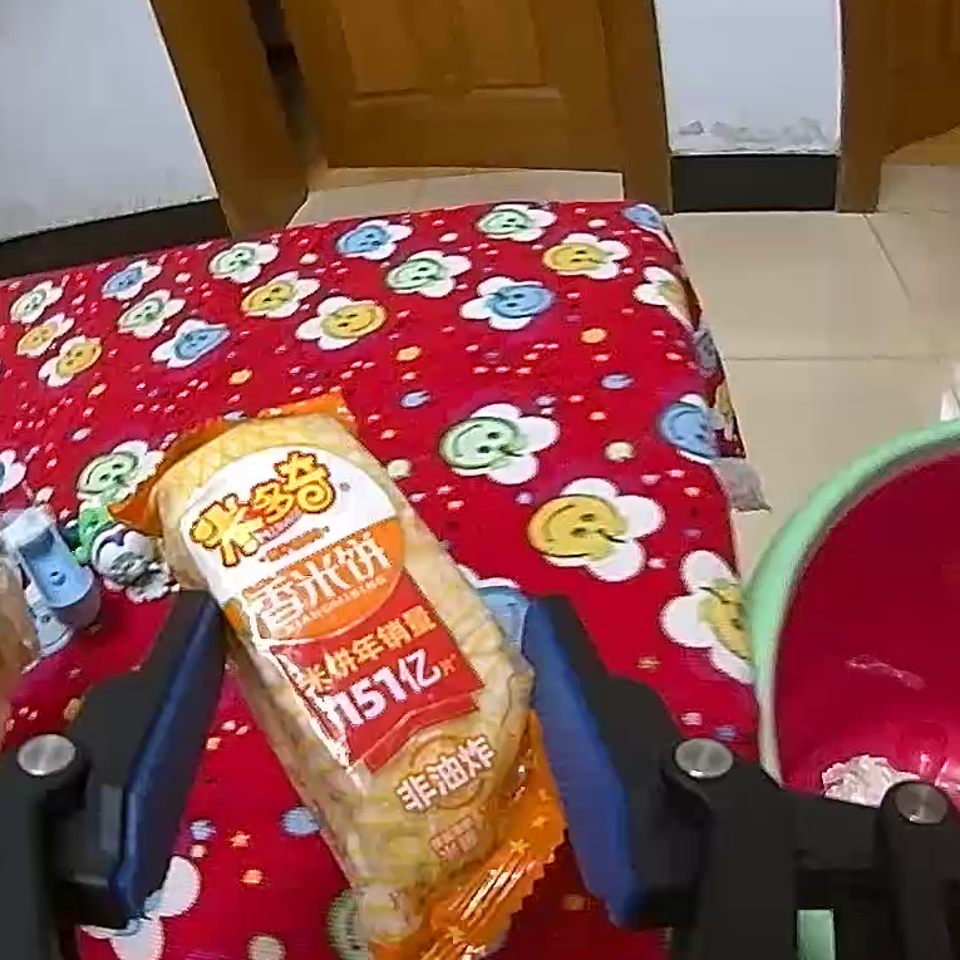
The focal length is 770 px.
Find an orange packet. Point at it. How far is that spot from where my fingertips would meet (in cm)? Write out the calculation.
Where the fingertips would meet: at (376, 629), depth: about 12.9 cm
Orange packet: at (378, 674), depth: about 10.6 cm
Forward = object depth - fingertip depth = 10.6 - 12.9 = -2.3 cm
Right of the fingertips: about 0.0 cm
Down from the fingertips: about 0.0 cm
Straight-line distance = sqrt(forward^2 + right^2 + down^2) = sqrt((-2.3)^2 + 0.0^2 + 0.0^2) = 2.3 cm
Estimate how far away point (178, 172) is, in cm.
168.3
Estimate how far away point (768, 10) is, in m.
1.11
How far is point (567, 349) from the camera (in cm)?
29.0
